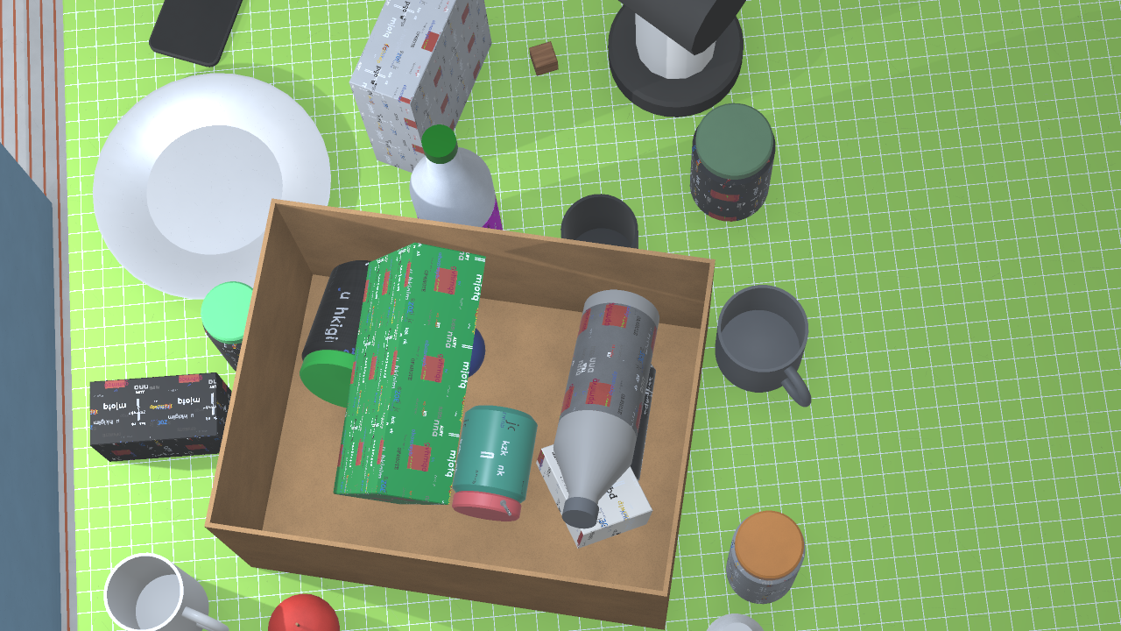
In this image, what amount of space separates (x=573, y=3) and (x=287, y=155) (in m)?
0.332

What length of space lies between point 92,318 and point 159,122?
0.696ft

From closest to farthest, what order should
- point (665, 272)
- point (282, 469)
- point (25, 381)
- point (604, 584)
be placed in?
point (604, 584) → point (665, 272) → point (282, 469) → point (25, 381)

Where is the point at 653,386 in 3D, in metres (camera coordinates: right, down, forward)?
(0.087, 0.066, 1.922)

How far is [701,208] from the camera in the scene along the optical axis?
80.55 inches

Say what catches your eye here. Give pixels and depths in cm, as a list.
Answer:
- mug (156, 597): 197.1 cm
- plate (204, 180): 208.5 cm

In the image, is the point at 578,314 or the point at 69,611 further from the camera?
the point at 69,611

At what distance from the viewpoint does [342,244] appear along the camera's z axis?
193.8cm

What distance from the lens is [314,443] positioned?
200.7 cm

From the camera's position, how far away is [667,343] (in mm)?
2020

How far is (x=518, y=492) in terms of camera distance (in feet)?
6.335

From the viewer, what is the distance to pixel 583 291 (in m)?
1.961

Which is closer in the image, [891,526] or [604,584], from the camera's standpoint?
[604,584]

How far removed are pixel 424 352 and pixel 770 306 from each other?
1.461 feet

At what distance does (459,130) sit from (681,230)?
0.249 m

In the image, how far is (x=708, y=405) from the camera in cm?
200.5

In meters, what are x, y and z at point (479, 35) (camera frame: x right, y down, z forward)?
(-0.080, -0.278, 2.051)

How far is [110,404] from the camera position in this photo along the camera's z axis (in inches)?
76.83
